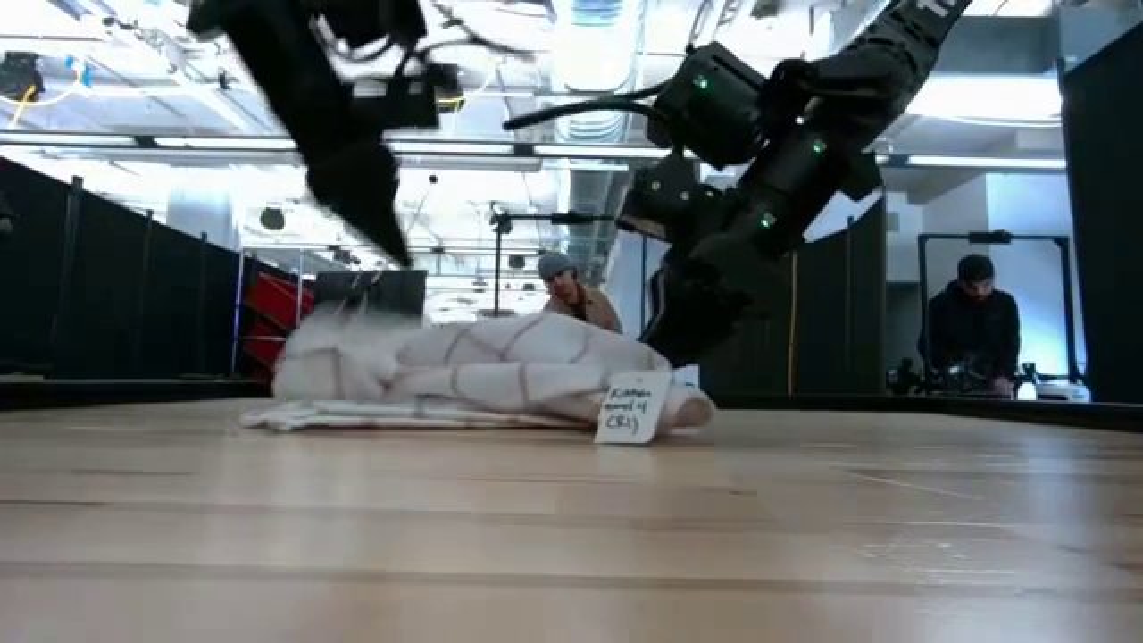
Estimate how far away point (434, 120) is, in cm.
43.5
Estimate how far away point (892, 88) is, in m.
0.355
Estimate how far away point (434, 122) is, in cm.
43.6
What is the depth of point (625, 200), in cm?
36.8
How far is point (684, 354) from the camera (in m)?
0.367
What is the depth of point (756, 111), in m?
0.371
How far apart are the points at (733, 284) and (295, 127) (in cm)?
31.8
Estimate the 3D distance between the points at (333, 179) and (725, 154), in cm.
25.7
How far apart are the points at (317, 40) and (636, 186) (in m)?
0.248
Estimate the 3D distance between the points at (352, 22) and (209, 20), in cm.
8.9
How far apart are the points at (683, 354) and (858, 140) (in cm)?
19.5
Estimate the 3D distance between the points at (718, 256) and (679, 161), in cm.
8.2
